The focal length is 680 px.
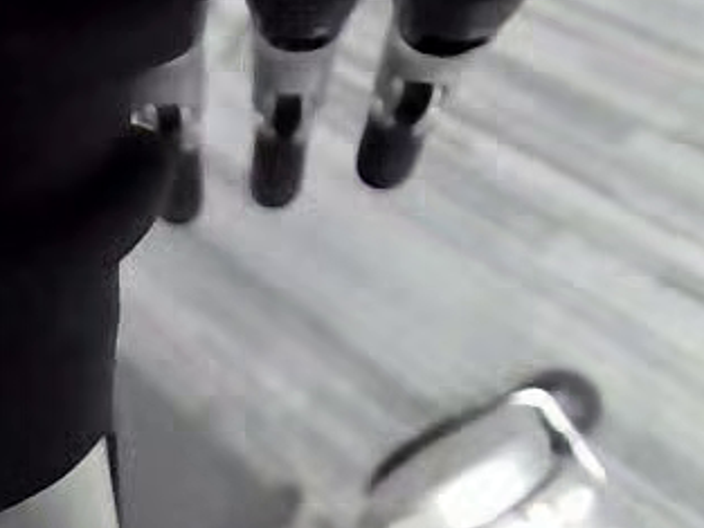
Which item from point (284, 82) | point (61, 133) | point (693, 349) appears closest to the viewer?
point (61, 133)

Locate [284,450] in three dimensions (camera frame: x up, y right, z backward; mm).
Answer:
(-175, -63, -633)

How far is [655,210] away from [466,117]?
0.18m

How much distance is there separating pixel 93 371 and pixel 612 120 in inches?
25.92

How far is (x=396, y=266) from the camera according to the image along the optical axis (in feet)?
2.16

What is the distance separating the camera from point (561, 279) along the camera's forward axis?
0.63 meters

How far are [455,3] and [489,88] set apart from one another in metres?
0.61

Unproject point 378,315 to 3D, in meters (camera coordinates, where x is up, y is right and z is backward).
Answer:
(-0.048, 0.023, -0.649)

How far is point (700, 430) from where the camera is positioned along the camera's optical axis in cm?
58.3

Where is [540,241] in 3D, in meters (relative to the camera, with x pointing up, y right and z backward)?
(0.019, 0.161, -0.640)

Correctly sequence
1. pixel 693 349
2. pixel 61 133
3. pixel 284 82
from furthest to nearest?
pixel 693 349, pixel 284 82, pixel 61 133

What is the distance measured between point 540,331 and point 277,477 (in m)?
0.27

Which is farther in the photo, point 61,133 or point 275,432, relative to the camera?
point 275,432

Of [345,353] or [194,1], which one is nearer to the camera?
[194,1]

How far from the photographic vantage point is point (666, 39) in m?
0.67

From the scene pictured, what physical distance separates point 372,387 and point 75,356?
23.13 inches

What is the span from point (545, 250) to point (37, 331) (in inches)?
24.20

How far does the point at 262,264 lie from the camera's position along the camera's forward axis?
2.236ft

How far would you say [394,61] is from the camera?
137 mm

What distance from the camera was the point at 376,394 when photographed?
2.071ft

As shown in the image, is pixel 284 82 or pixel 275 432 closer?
pixel 284 82

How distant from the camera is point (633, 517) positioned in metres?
0.57

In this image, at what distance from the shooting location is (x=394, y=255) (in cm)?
66.1
